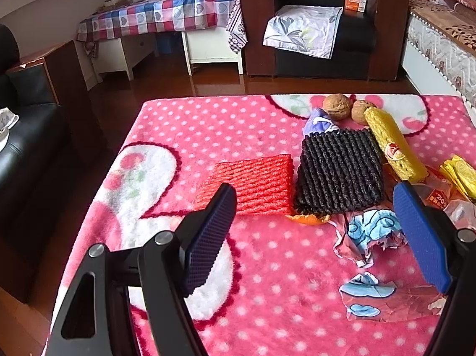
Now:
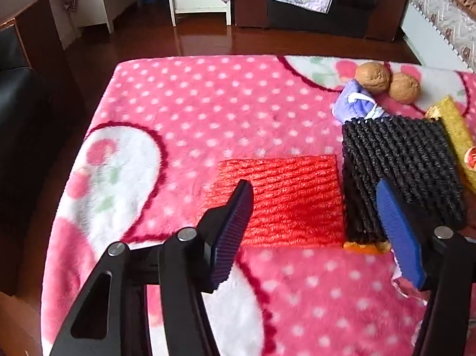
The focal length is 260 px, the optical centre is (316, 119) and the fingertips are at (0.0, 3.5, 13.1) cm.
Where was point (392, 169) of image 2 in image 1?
[333, 164]
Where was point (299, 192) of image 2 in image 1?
[264, 179]
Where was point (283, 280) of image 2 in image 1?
[251, 242]
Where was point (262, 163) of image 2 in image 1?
[242, 162]
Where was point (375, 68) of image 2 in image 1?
[336, 98]
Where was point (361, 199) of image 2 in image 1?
[306, 183]
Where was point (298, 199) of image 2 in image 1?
[263, 185]
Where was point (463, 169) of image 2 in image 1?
[387, 161]
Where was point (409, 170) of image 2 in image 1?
[345, 164]
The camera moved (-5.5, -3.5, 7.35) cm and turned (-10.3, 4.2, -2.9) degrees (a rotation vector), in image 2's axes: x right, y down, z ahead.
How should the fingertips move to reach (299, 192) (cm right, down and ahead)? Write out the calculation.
In image 1: (264, 179)
Lens distortion: small
Corrected for the turn = (264, 179) rotated by (10.3, -4.2, 2.9) degrees = (244, 129)
Shift in y = 129 - 192 = -63 px
Pixels from centre = 129 - 119 = 10 px
Depth = (focal length * move down - pixels from centre * move ahead) / shift = (260 * (-3.5) - 10 * 7.35) / (-63) = (-910 - 73.5) / (-63) = -983.5 / (-63) = 15.6 cm
Right of the camera = (x - centre x) * depth / focal length = (299 - 316) * 15.6 / 260 = -1.0 cm
Down from the camera = (y - centre y) * depth / focal length = (192 - 119) * 15.6 / 260 = 4.4 cm
Offset = (right, down, depth) - fingertips = (-1.0, 4.4, 15.6) - (0.0, 3.5, 13.1) = (-1.0, 0.9, 2.5) cm
If I closed now, would that point be between the fingertips? no
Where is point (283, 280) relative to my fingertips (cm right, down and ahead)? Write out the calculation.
In image 1: (251, 242)
Lens distortion: too large to triangulate
Depth ≈ 13.8 cm
Right of the camera ≈ -2.1 cm
Down from the camera ≈ 10.1 cm
Offset = (right, down, depth) - fingertips = (-2.1, 10.1, 13.8) - (0.0, 3.5, 13.1) = (-2.1, 6.6, 0.7) cm
If I closed now, would that point be between the fingertips? no
